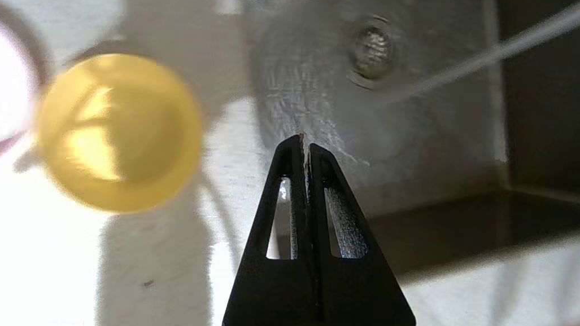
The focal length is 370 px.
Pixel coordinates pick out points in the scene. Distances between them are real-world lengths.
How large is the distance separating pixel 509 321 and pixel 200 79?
44.2cm

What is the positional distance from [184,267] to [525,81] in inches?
24.71

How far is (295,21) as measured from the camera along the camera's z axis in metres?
0.596

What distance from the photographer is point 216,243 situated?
1.121 feet

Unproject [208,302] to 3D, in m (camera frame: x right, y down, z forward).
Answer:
(-0.078, 0.131, 0.341)

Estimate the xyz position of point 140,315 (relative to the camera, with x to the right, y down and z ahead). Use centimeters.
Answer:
(-13.6, 13.9, 32.3)

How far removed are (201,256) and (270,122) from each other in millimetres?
301

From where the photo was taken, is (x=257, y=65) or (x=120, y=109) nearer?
(x=120, y=109)

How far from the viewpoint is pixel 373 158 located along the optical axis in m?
0.643

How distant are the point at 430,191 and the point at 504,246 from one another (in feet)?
0.707

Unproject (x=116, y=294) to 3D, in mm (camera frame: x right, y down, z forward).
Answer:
(-156, 118, 317)

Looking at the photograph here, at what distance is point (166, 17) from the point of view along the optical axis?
322mm

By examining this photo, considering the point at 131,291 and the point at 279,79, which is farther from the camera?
the point at 279,79

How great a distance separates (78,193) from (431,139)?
0.579 meters

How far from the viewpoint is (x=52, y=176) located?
0.828 ft

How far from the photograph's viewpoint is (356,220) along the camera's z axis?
0.317ft

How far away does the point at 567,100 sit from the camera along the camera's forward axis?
58.3cm

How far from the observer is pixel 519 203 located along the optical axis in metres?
0.619

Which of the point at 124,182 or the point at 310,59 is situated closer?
the point at 124,182

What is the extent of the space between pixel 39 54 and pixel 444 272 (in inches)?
17.87

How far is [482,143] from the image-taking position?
0.697 meters
